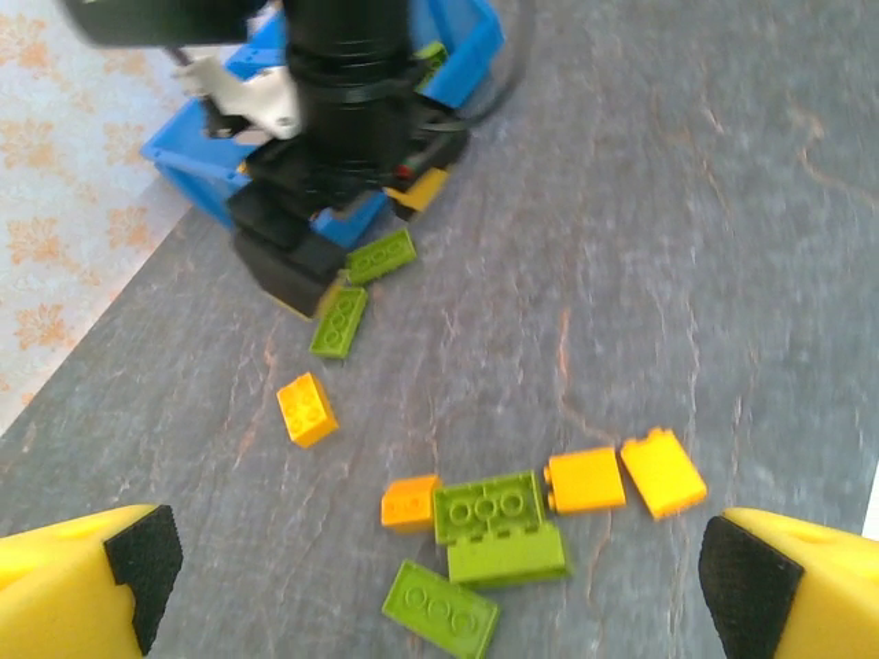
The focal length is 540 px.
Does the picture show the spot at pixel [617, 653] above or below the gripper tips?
below
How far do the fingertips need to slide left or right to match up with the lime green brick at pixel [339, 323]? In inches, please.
3.3 to the left
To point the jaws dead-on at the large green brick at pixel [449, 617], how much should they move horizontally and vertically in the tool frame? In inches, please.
0.2 to the right; 8.1 down
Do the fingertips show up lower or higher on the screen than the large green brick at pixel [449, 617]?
higher
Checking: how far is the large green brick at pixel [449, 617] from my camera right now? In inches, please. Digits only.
11.9
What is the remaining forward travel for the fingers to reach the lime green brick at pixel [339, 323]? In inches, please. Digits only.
13.5
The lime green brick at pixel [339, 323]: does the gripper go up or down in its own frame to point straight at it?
down
